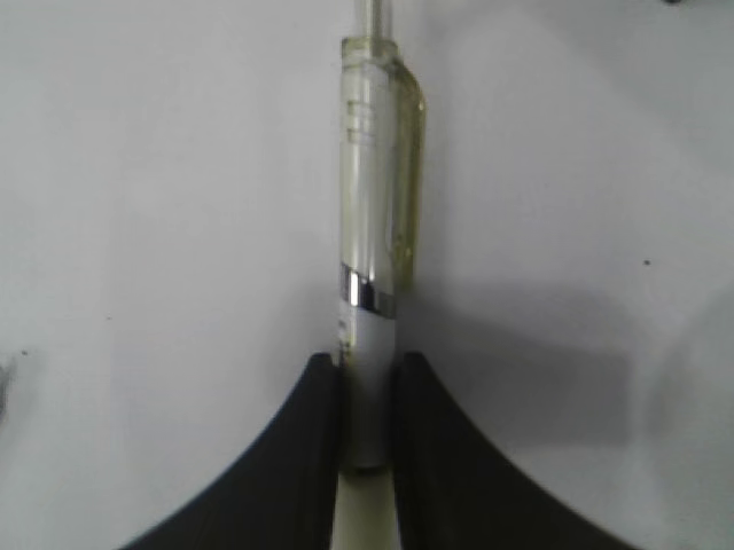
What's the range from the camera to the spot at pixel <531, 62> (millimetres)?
I'd estimate 105 millimetres.
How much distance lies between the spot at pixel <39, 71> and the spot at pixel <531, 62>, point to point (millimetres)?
Best guess: 98 millimetres.
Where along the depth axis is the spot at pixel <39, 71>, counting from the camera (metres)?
I'd estimate 0.12 metres.
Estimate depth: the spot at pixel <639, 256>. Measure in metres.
Somewhere near 0.11 metres.
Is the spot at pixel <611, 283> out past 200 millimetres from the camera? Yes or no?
No
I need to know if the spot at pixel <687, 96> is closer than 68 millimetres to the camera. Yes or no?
No
